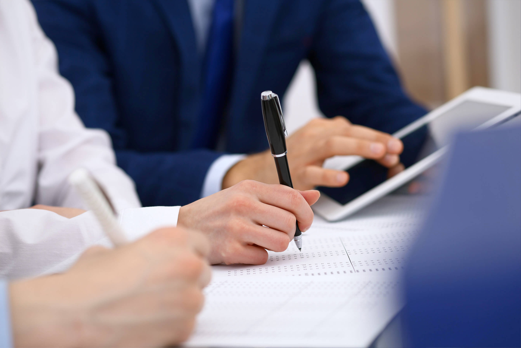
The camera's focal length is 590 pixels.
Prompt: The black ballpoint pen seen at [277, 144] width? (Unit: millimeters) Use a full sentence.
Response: The estimated width of the black ballpoint pen seen at [277, 144] is 12mm.

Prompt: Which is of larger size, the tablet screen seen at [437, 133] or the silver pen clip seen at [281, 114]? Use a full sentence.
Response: Setting the tablet screen seen at [437, 133] against the silver pen clip seen at [281, 114], the bigger one is the tablet screen.

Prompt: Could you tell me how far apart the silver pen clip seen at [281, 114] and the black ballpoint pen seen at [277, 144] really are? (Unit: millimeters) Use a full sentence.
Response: The estimated distance from the black ballpoint pen seen at [277, 144] to the silver pen clip seen at [281, 114] is 23mm.

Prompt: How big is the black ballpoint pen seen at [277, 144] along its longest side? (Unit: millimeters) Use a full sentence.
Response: Tip to tip, the black ballpoint pen seen at [277, 144] measures about 126mm.

